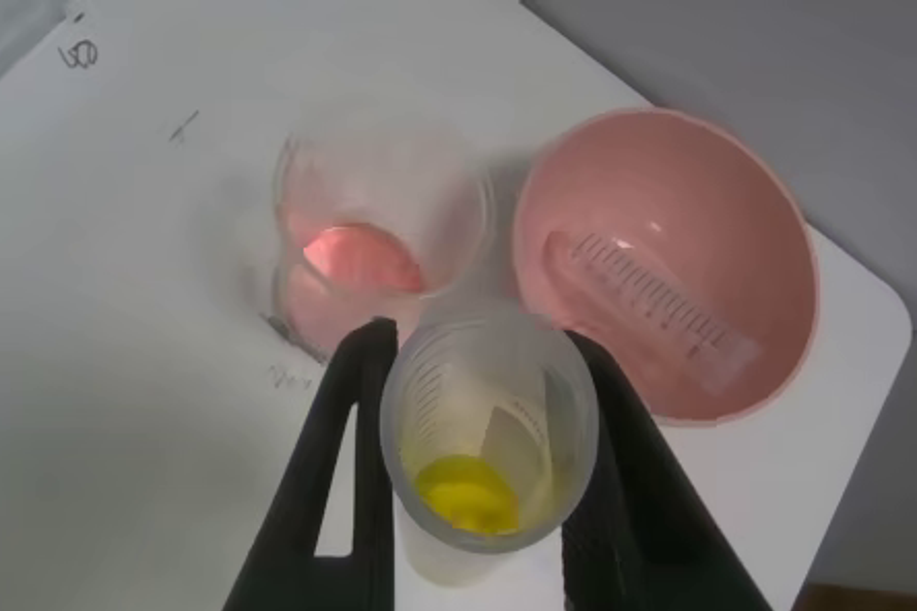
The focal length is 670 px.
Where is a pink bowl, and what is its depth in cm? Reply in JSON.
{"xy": [647, 178], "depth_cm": 34.0}
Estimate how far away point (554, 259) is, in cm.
34.6
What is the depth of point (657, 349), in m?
0.35
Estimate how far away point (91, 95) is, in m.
0.33
